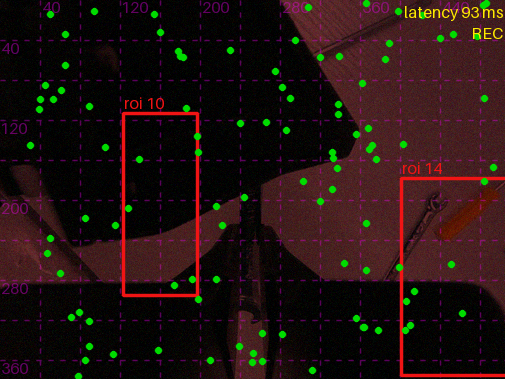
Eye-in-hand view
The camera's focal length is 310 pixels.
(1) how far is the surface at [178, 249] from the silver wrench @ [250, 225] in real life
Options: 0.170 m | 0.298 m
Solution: 0.170 m
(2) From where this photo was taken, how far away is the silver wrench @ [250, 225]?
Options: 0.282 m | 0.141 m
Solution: 0.141 m
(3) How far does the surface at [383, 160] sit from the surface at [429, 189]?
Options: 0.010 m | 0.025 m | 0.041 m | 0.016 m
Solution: 0.041 m
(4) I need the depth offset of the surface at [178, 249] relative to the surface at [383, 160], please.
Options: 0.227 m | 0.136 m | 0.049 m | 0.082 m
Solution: 0.049 m
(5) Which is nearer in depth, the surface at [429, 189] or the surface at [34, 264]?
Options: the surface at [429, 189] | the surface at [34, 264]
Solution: the surface at [429, 189]
